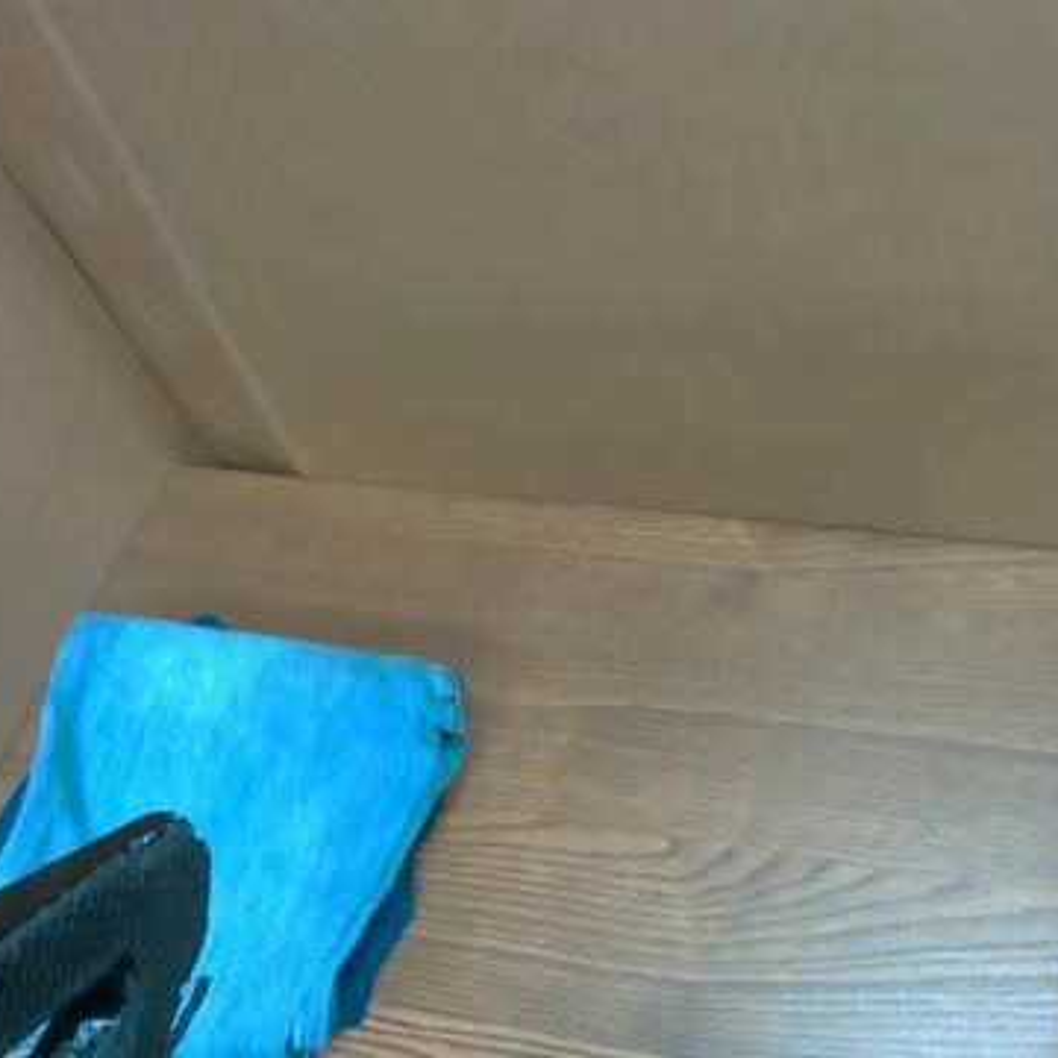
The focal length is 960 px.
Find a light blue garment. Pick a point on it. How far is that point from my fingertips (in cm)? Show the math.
Where the fingertips would meet: at (655, 868), depth ≈ 9.5 cm
Light blue garment: at (271, 736), depth ≈ 56.1 cm
Forward = object depth - fingertip depth = 56.1 - 9.5 = 46.6 cm
Right of the fingertips ≈ -23.1 cm
Down from the fingertips ≈ 8.7 cm
Distance = √(forward² + right² + down²) = √(46.6² + (-23.1)² + 8.7²) = 52.7 cm
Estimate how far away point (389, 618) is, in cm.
71.8
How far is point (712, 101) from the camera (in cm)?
47.0
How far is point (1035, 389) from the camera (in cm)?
59.3
